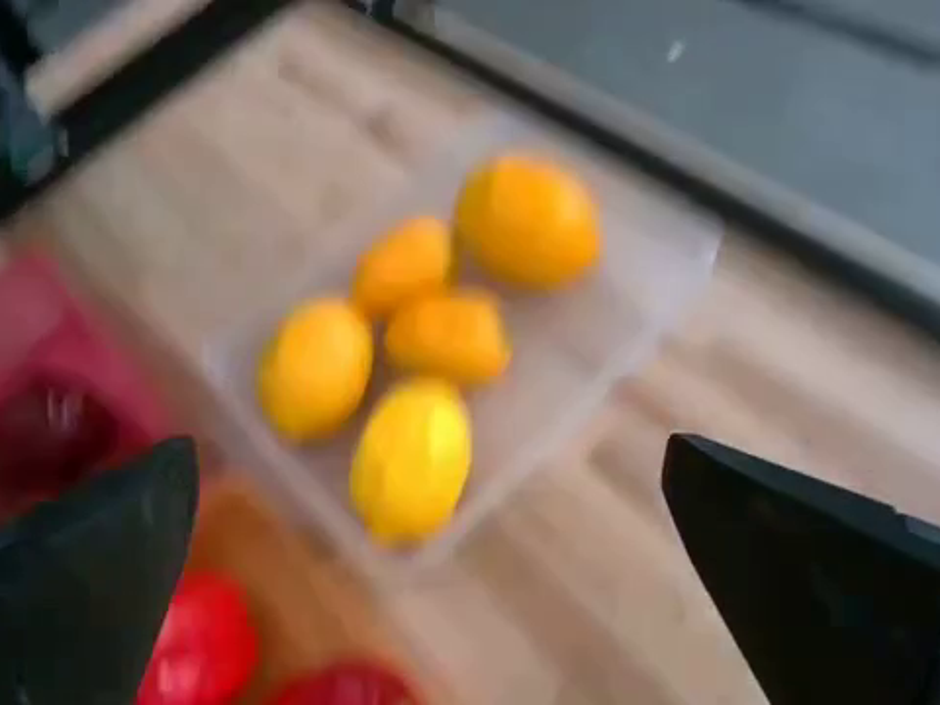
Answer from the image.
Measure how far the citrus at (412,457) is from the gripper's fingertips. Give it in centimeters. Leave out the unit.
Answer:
22.3
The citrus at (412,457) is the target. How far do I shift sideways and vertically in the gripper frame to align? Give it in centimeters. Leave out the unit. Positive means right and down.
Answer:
[0.4, 10.9]
